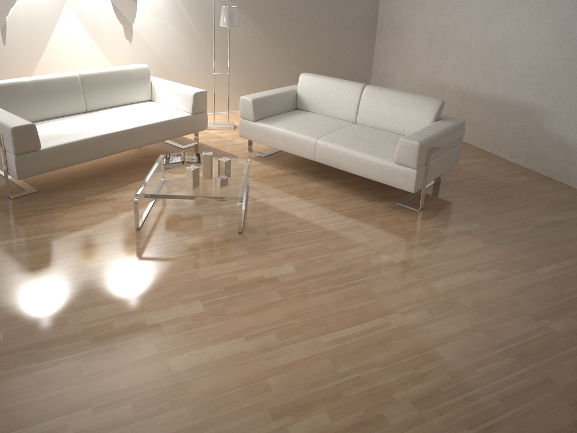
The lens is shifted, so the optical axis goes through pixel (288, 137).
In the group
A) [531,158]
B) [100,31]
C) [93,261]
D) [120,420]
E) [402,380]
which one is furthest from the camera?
[100,31]

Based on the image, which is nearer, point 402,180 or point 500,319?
point 500,319

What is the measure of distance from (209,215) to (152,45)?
2.64 meters

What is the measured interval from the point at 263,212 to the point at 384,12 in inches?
153

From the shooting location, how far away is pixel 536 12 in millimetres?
4496

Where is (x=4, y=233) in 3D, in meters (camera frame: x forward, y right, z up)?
(3.13, -1.80, -0.61)

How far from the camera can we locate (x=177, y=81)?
566cm

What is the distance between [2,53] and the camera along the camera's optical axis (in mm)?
4815

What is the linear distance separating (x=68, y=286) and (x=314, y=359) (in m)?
1.38

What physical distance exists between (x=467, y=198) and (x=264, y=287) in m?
2.05

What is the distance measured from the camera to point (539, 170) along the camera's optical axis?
4.63 meters

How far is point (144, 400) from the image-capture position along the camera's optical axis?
1.98 metres

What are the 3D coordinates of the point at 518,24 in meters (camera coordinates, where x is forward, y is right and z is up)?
(4.68, 2.18, 1.07)

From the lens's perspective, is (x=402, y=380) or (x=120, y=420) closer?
(x=120, y=420)

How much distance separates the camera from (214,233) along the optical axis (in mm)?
3257

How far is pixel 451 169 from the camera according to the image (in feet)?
15.1

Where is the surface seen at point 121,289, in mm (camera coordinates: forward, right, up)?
(2644, -895, -814)

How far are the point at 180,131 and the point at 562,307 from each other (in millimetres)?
3213

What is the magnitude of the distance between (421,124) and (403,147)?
0.63 m

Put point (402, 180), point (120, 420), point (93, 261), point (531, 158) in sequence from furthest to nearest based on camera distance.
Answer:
point (531, 158) → point (402, 180) → point (93, 261) → point (120, 420)

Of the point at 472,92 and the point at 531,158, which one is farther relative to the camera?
the point at 472,92

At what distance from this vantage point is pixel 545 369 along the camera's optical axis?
2246 millimetres

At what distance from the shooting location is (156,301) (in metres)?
2.57
